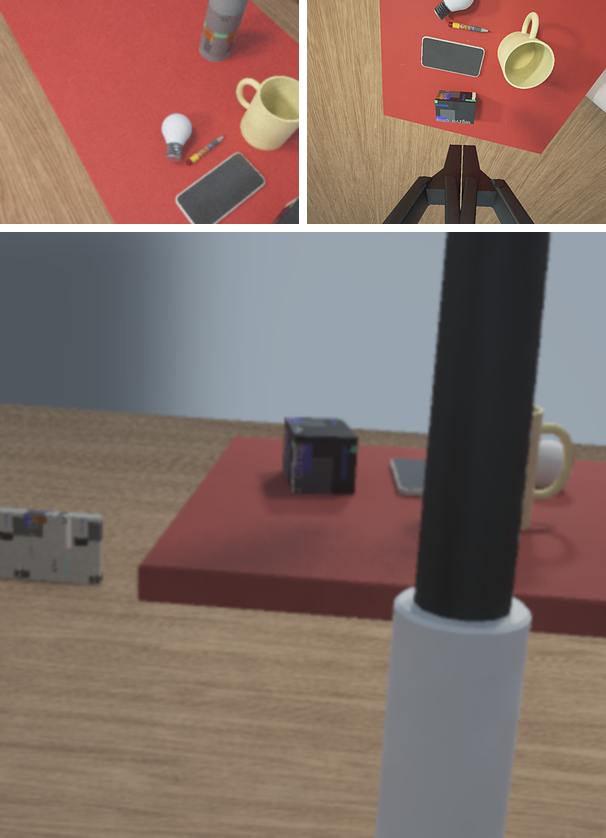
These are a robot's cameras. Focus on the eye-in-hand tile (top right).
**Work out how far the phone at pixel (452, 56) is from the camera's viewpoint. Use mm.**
Approx. 379 mm

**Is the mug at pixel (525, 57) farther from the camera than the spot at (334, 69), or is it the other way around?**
The spot at (334, 69)

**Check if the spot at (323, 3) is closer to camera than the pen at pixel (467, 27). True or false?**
False

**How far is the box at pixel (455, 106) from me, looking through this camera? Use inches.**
Approx. 15.5 in

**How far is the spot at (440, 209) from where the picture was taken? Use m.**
Approx. 2.389 m

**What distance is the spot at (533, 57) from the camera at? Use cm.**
Approx. 35.9 cm

